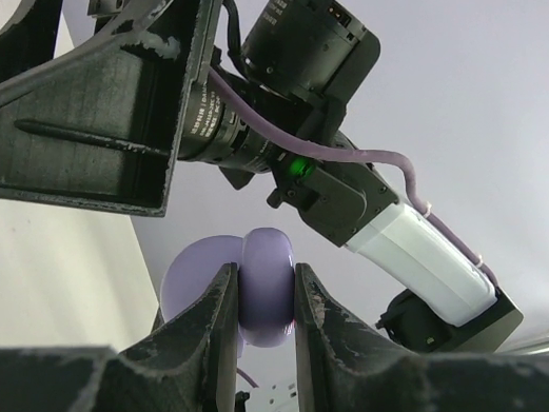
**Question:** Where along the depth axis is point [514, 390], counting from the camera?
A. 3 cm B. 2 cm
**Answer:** A

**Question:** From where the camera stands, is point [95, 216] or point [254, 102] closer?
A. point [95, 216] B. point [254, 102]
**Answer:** B

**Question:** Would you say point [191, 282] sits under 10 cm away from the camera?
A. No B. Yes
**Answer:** A

